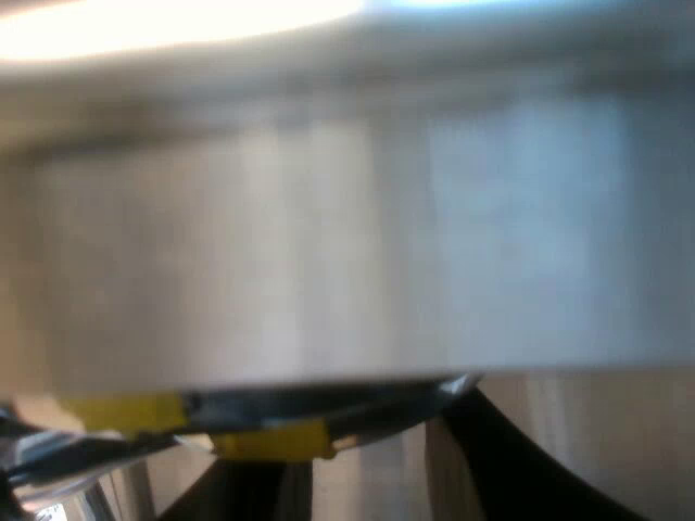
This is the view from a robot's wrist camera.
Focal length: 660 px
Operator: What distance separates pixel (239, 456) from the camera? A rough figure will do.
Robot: Roughly 8 cm.
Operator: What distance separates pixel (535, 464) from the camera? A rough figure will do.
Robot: Roughly 8 cm.
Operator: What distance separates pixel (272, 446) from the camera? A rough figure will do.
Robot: Roughly 8 cm.
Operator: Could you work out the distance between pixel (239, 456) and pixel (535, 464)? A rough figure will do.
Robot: Roughly 4 cm.
